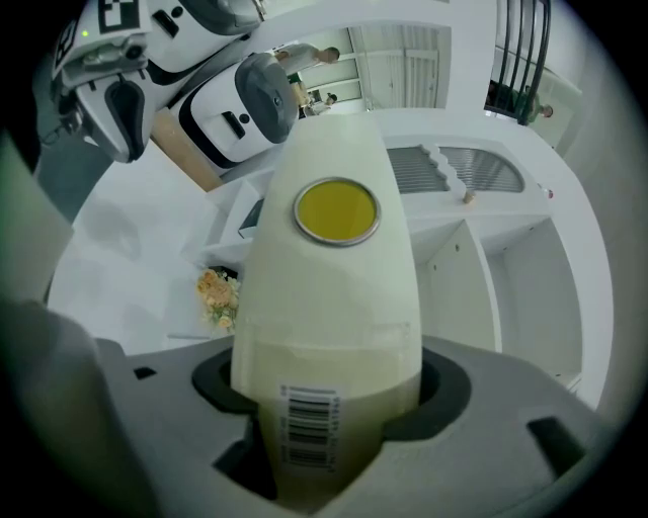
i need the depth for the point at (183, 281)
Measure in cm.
roughly 45.8 cm

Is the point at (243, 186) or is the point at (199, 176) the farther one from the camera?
the point at (199, 176)

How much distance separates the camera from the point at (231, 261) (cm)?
roughly 46.0 cm

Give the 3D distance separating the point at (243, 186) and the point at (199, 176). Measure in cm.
roughly 35.2 cm

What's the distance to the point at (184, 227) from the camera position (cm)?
roughly 46.4 cm

